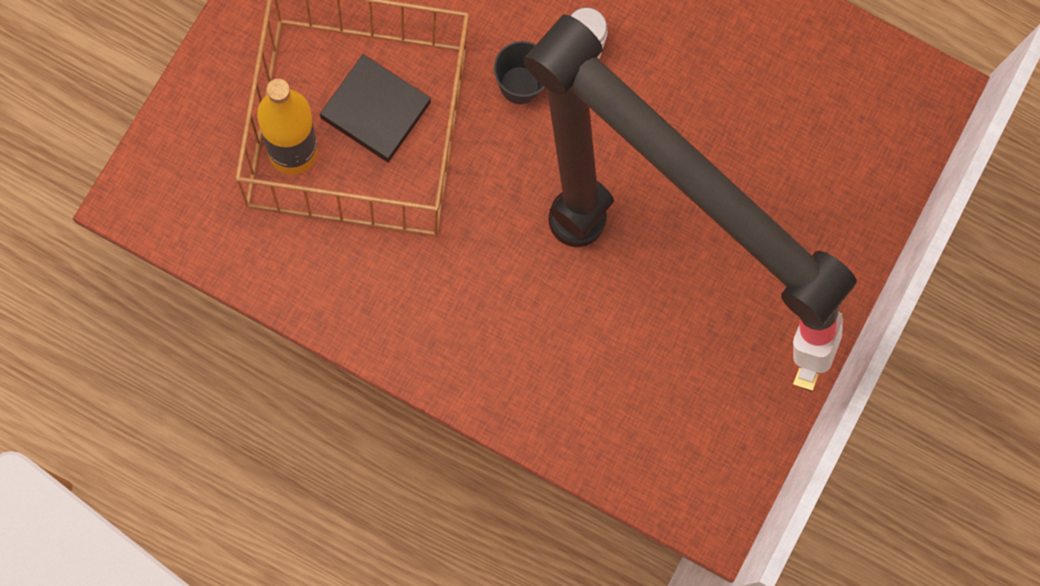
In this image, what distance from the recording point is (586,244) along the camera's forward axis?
2.72m

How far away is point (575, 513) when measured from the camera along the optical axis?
3.46 m

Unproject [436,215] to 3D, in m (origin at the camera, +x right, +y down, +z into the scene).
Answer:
(-0.121, -0.112, 2.596)

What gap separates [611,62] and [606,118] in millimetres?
638

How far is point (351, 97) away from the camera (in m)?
2.73

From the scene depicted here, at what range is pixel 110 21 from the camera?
3.61 metres

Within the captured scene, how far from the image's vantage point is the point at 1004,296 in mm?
3598

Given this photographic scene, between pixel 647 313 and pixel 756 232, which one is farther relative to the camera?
pixel 647 313

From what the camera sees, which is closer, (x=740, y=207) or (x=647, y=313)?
(x=740, y=207)

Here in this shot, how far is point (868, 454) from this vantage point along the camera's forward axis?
11.542 ft

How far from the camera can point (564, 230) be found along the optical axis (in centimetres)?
269.9

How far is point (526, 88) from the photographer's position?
2773 mm

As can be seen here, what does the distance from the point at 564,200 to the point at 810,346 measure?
1.453ft

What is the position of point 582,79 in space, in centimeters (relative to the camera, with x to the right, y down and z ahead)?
(7.4, -25.6, 214.8)

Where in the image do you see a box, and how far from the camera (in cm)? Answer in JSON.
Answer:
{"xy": [375, 108], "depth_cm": 272.9}

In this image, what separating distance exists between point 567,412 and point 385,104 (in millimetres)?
543

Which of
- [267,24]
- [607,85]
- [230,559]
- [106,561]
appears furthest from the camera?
[230,559]

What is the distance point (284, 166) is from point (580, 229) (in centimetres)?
45.7
